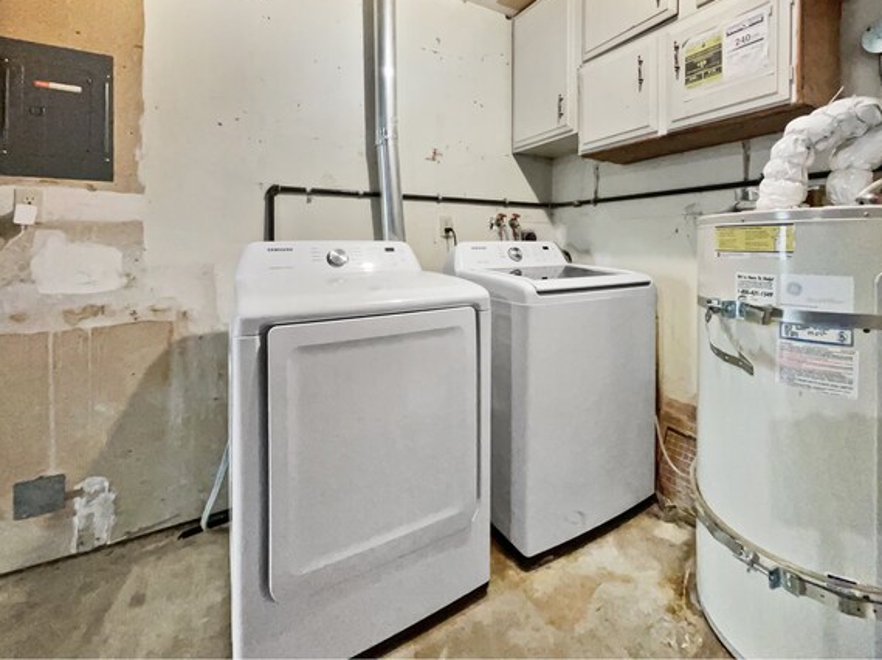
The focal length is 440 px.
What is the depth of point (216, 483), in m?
1.86
